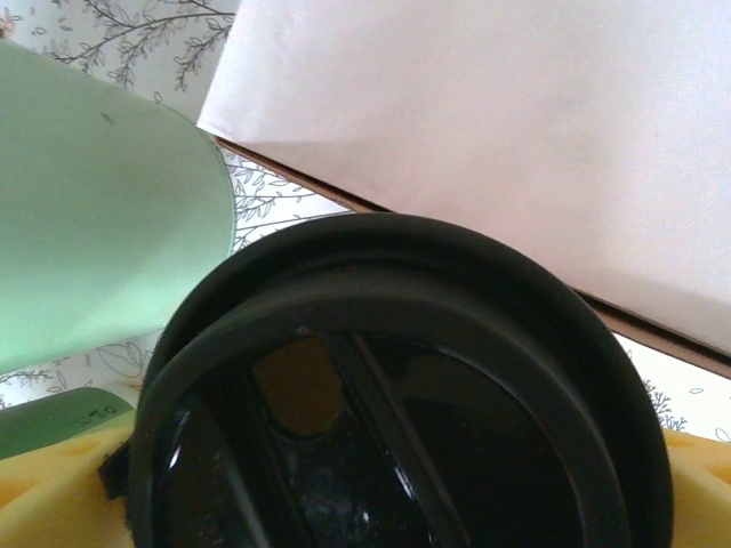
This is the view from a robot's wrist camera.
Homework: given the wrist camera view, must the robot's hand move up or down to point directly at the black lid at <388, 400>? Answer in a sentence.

Shift up, then it points at the black lid at <388, 400>.

